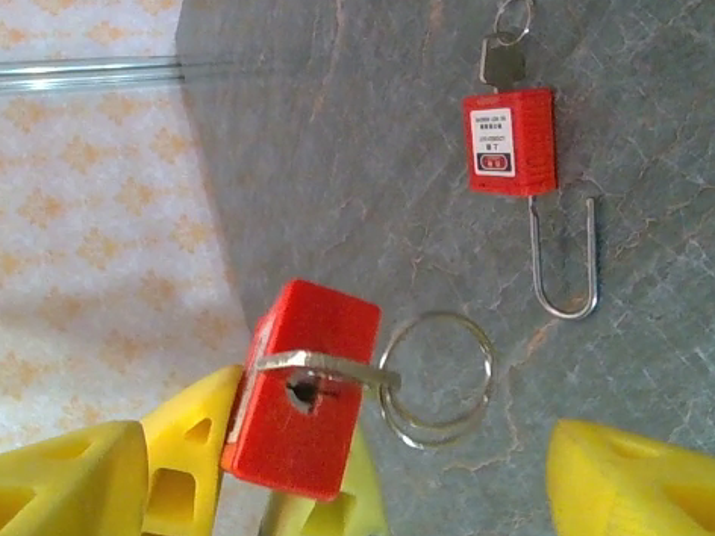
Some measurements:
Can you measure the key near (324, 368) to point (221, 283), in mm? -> Around 765 millimeters.
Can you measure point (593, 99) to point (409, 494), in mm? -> Around 329 millimeters.
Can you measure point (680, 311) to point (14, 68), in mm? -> Around 872 millimeters.
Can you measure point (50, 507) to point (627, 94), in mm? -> Around 227 millimeters.
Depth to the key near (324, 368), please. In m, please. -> Around 0.118 meters.
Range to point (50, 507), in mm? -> Around 67 millimeters.
